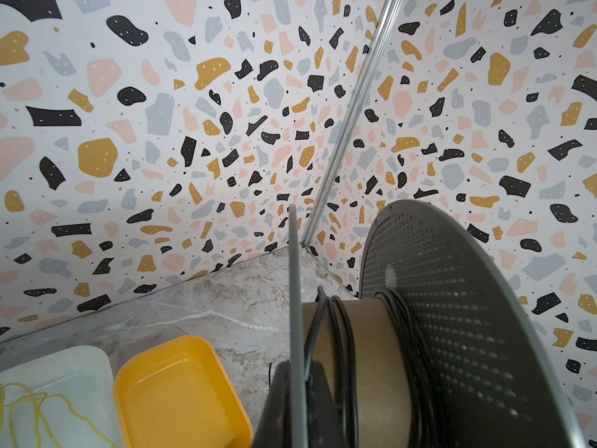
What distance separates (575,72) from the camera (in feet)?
1.602

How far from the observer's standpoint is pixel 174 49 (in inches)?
16.50

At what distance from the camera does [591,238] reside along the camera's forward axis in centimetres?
49.6

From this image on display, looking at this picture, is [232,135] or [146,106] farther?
[232,135]

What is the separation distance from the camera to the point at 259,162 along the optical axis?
2.164 ft

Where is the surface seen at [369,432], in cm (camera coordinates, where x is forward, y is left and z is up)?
(9.8, -2.9, -7.9)

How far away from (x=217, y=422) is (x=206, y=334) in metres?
0.175

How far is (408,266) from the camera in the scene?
12.9 cm

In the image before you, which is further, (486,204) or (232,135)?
(486,204)

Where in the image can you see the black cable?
(340,349)

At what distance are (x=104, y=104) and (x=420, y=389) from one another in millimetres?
510

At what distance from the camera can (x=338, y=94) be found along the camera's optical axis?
715 mm

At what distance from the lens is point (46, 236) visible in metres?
0.435

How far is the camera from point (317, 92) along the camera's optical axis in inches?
26.08

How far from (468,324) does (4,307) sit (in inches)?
27.19

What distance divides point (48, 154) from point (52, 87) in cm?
9.0

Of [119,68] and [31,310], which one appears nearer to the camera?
[119,68]

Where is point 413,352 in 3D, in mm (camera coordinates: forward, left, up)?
(110, -52, -54)
